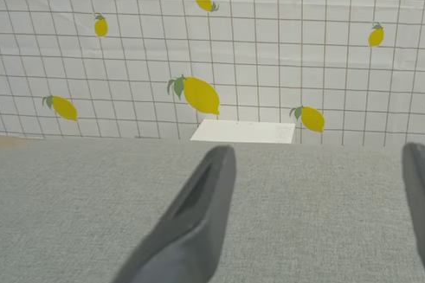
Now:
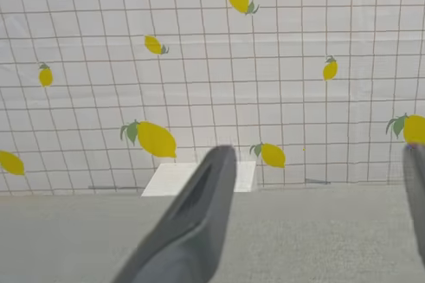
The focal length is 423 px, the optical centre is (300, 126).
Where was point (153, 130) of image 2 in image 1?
[199, 86]
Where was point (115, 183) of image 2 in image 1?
[160, 135]
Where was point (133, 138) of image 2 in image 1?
[179, 93]
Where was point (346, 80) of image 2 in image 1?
[391, 49]
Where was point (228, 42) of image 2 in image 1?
[276, 3]
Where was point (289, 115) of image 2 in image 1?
[331, 80]
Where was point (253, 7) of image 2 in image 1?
out of view
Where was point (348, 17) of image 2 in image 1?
out of view
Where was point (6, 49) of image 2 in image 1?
out of view
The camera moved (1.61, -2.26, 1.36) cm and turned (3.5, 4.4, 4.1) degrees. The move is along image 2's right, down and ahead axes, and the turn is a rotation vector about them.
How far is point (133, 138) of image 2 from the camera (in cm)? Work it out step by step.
In image 1: (179, 93)
Lens distortion: small
With the camera's turn undone = (179, 93) rotated by (-3.5, -4.4, -4.1) degrees = (142, 128)
Disparity in y = 128 - 138 = -10 px
Pixels from centre = 128 - 126 = 2 px
Depth = (focal length * move down - pixels from centre * move ahead) / disparity = (423 * (-2.26) - 2 * 1.36) / (-10) = (-955.98 - 2.72) / (-10) = -958.7 / (-10) = 95.9 cm
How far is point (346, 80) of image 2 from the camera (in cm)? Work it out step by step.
In image 1: (391, 49)
Lens distortion: small
With the camera's turn undone = (391, 49) rotated by (-3.5, -4.4, -4.1) degrees = (352, 71)
Disparity in y = 71 - 80 = -9 px, too small to triangulate
Depth by eye: about 90.5 cm
